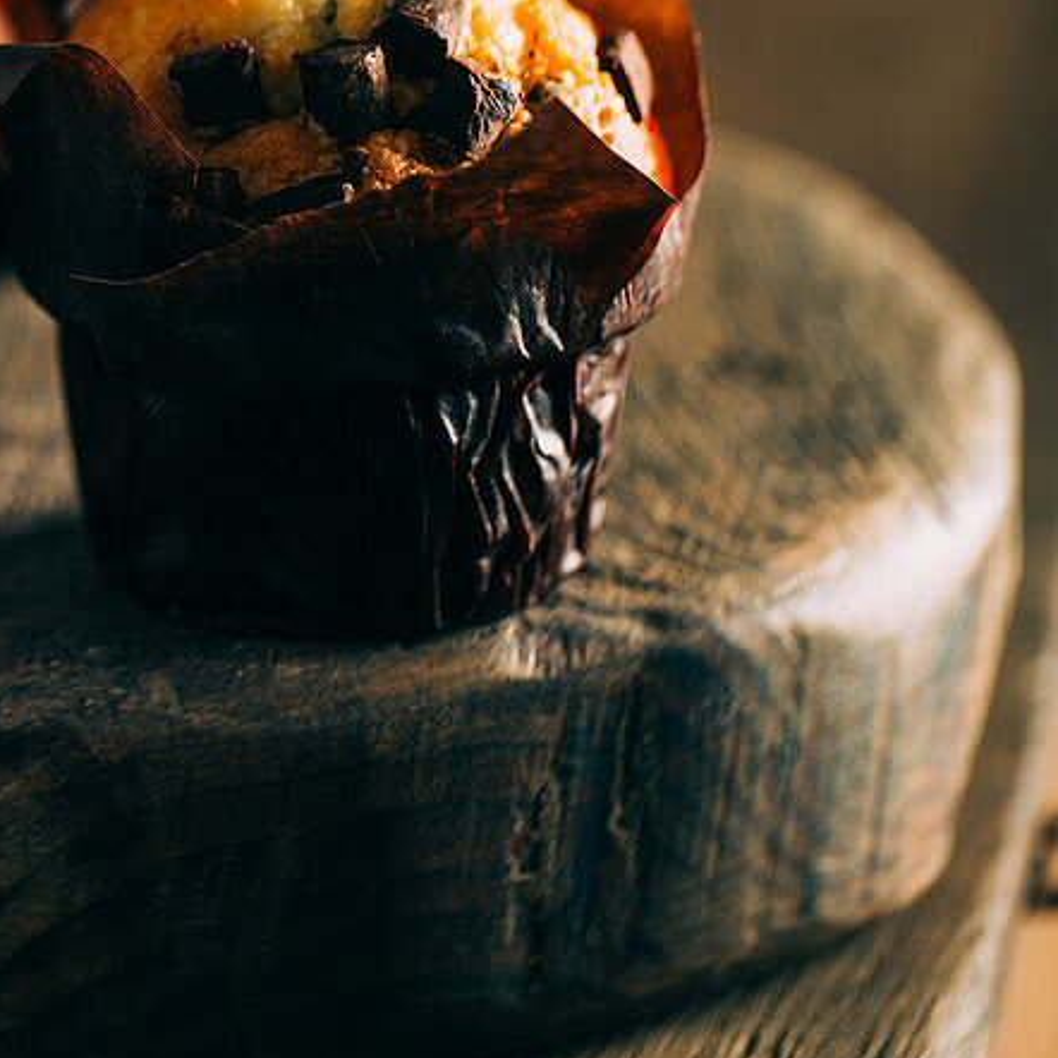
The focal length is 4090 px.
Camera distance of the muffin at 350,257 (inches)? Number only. 17.2
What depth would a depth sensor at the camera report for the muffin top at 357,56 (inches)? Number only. 17.6
